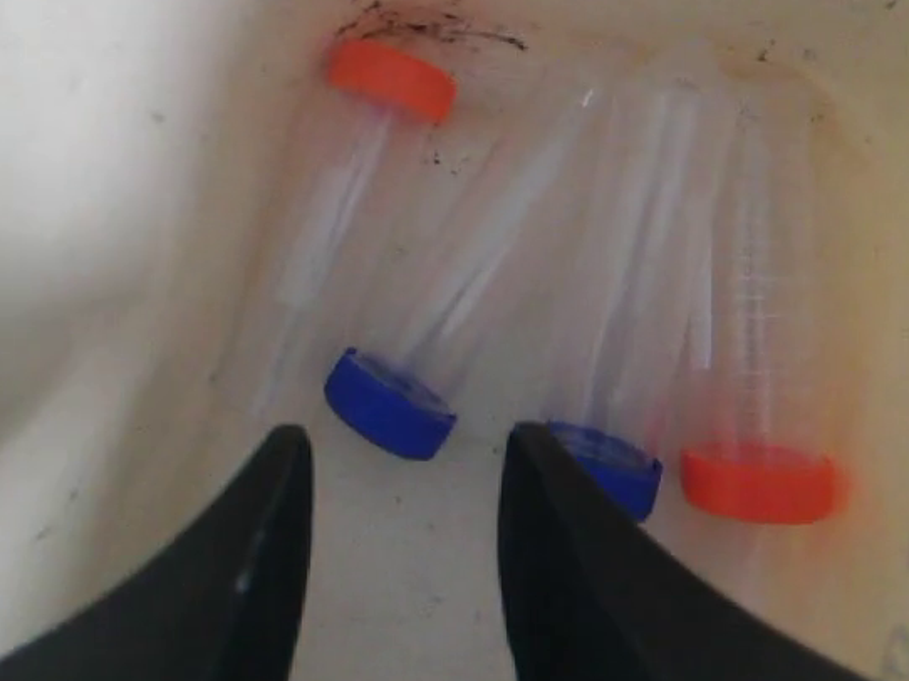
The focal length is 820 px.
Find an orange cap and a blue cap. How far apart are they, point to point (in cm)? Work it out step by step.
Orange cap: at (757, 483), depth ≈ 19.6 cm
Blue cap: at (626, 460), depth ≈ 20.4 cm
Offset in the image plane ≈ 2.9 cm
Depth offset = 20.4 - 19.6 = 0.8 cm
Straight-line distance = √(offset in the image plane² + depth offset²) = √(2.9² + 0.8²) = 3.0 cm
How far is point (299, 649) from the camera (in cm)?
22.4
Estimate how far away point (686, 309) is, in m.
0.207
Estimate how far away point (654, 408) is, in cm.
20.6
